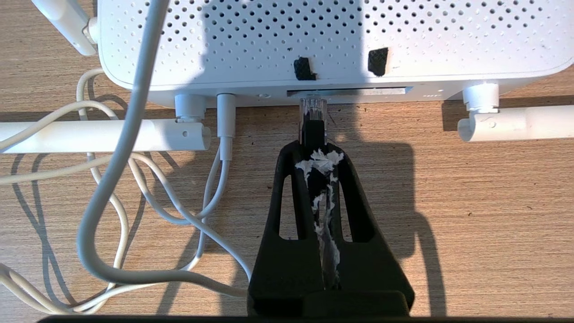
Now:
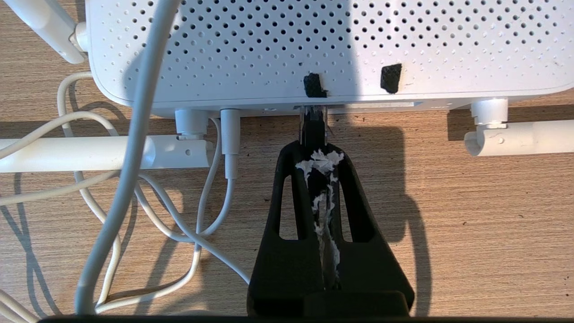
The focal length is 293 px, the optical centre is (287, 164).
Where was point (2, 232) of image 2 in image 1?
[21, 214]
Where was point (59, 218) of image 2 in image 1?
[72, 202]
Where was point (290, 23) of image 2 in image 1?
[282, 12]
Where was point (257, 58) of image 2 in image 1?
[250, 43]
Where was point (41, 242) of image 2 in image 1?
[55, 224]
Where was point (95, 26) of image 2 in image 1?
[105, 17]
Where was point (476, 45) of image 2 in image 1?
[461, 30]
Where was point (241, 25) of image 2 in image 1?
[236, 14]
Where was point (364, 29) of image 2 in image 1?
[351, 16]
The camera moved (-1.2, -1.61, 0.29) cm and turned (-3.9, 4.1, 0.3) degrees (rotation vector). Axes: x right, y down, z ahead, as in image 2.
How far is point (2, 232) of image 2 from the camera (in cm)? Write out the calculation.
Match in image 1: (21, 214)
Lens distortion: small
Corrected for the turn = (21, 214) rotated by (3.9, -4.1, -0.3) degrees = (-17, 198)
Shift in y = 198 - 232 = -34 px
Pixels from centre = 198 - 164 = 34 px
Depth = (focal length · move down - pixels from centre · move ahead) / shift = (293 · (-1.61) - 34 · 0.29) / (-34) = (-471.73 - 9.86) / (-34) = -481.59 / (-34) = 14.2 cm
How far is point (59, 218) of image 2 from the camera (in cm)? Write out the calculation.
Match in image 1: (72, 202)
Lens distortion: small
Corrected for the turn = (72, 202) rotated by (3.9, -4.1, -0.3) degrees = (40, 185)
Shift in y = 185 - 218 = -33 px
Pixels from centre = 185 - 164 = 21 px
Depth = (focal length · move down - pixels from centre · move ahead) / shift = (293 · (-1.61) - 21 · 0.29) / (-33) = (-471.73 - 6.09) / (-33) = -477.82 / (-33) = 14.5 cm
